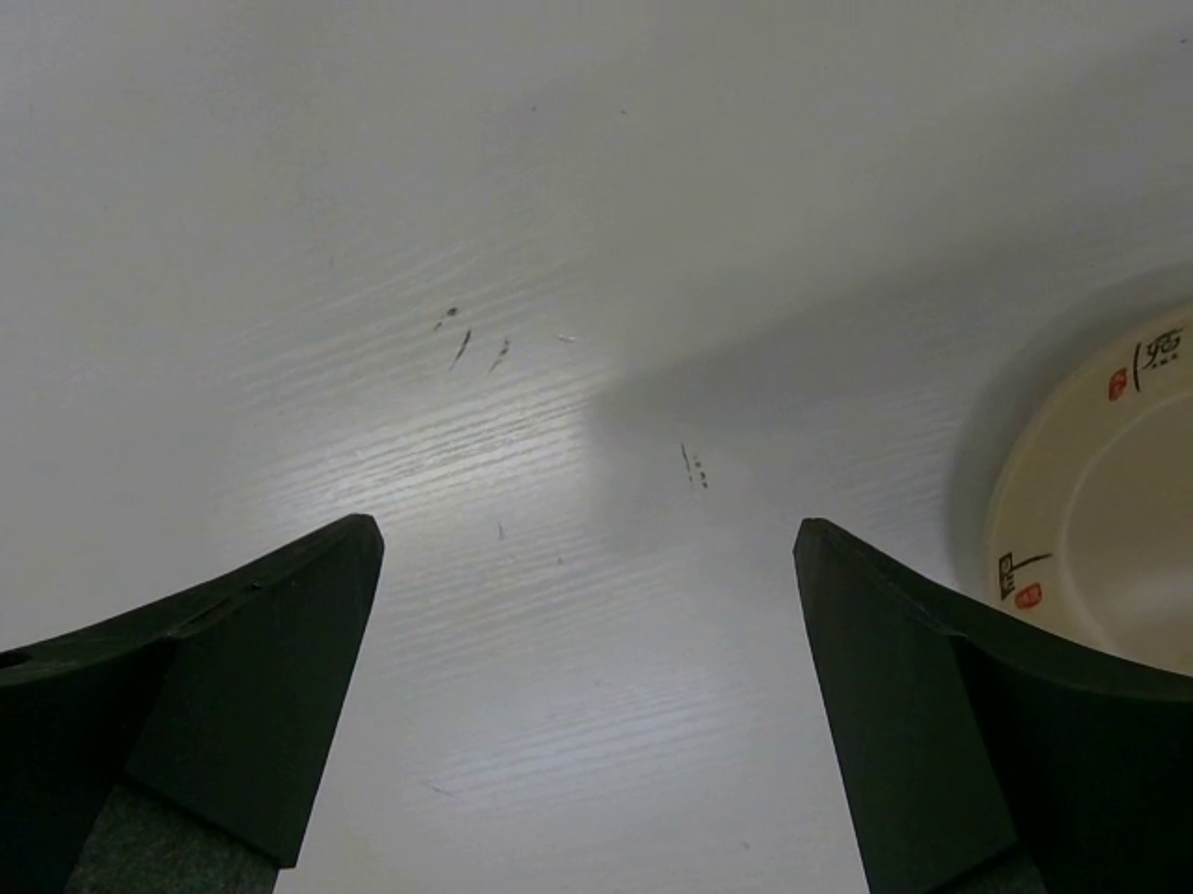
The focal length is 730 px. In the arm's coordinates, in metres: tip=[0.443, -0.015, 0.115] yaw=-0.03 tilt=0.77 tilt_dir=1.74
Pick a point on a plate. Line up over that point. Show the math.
Plate: pixel (1091, 511)
Spot straight below the gripper: (653, 465)
Gap right in the image ≈ 0.132 m
Gap up in the image ≈ -0.009 m
Image right, in the arm's axes = (cos(yaw), sin(yaw)) = (cos(-0.03), sin(-0.03)) = (1.000, -0.030)
Image up, in the arm's axes = (-sin(yaw), cos(yaw)) = (0.030, 1.000)
Move = gap right × image right + gap up × image up = 0.132 × (1.000, -0.030) + (-0.009) × (0.030, 1.000) = (0.132, -0.013) m
New position = tip + move = (0.443, -0.015) + (0.132, -0.013) = (0.575, -0.028) m
Length of the move = √(0.132² + (-0.013)²) = 0.133 m
Already lined up (within 0.02 m)? 0.133 ≥ 0.02, so no
